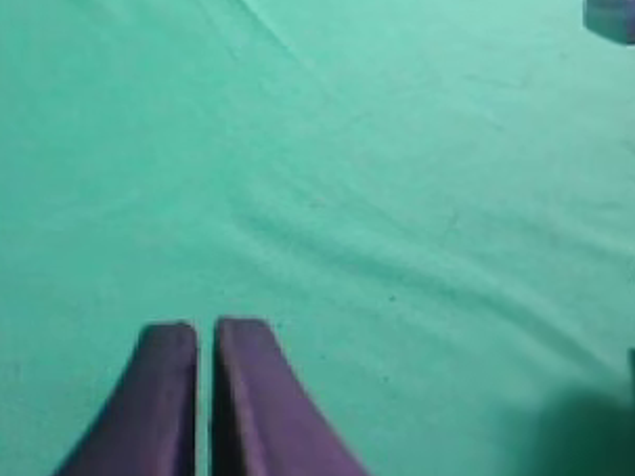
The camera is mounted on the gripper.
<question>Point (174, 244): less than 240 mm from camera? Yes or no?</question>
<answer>No</answer>
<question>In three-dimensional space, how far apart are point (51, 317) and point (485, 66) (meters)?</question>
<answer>0.281 m</answer>
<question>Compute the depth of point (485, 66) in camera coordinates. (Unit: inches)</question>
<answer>22.9 in</answer>
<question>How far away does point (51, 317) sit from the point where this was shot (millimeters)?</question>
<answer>448 mm</answer>
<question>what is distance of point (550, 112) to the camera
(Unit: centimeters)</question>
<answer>56.0 cm</answer>
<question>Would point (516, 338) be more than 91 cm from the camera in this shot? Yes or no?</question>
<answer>No</answer>
